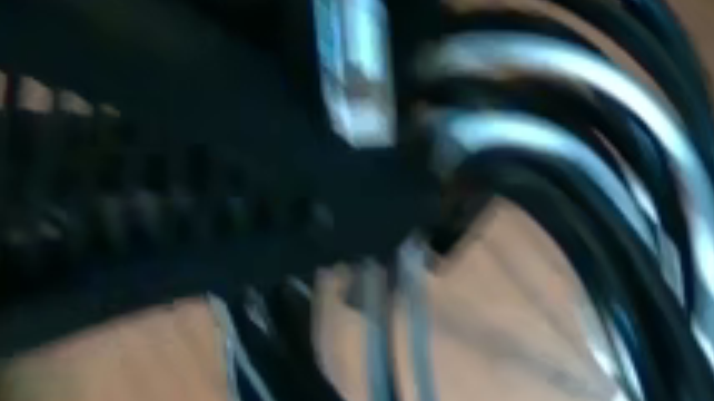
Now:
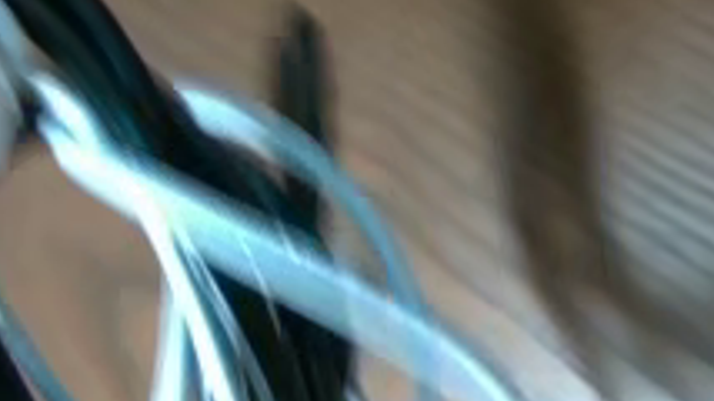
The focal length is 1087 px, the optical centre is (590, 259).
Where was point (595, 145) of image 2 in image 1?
out of view
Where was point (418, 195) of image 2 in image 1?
hidden
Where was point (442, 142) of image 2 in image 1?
hidden
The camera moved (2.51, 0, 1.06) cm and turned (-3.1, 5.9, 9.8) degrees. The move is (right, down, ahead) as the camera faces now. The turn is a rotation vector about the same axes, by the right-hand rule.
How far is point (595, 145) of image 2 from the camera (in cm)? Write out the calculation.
In image 1: out of view, so can't triangulate
Depth ≈ 20.0 cm
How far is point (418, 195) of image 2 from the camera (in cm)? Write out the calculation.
In image 1: hidden, so can't triangulate
Depth ≈ 22.1 cm
